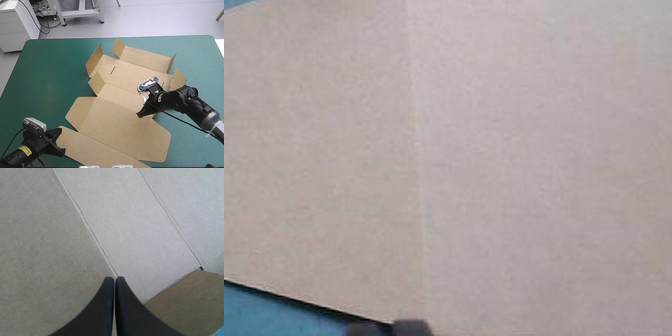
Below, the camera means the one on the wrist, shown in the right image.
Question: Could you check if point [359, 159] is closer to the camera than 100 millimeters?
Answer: no

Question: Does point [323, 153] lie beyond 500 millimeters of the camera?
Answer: no

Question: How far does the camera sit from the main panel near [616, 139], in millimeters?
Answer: 313 millimeters

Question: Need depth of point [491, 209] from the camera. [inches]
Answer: 11.2 inches

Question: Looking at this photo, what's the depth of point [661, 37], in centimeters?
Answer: 34.9 centimeters

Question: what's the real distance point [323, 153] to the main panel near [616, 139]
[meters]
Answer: 0.124 meters

